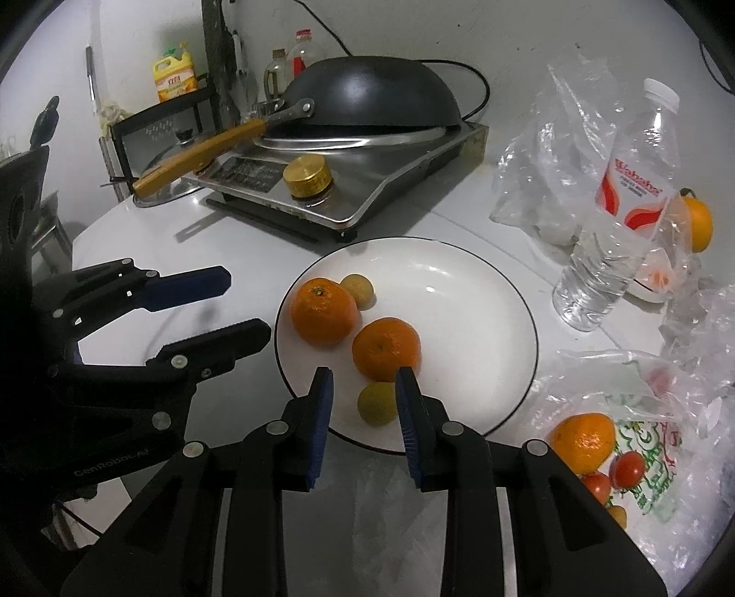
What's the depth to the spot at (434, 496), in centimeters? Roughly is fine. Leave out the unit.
13
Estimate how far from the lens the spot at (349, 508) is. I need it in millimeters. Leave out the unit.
127
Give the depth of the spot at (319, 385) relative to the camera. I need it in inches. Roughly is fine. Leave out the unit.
4
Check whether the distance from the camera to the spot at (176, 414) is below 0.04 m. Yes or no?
No
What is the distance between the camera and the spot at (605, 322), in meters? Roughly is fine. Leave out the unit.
0.21
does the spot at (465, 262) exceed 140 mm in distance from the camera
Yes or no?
Yes
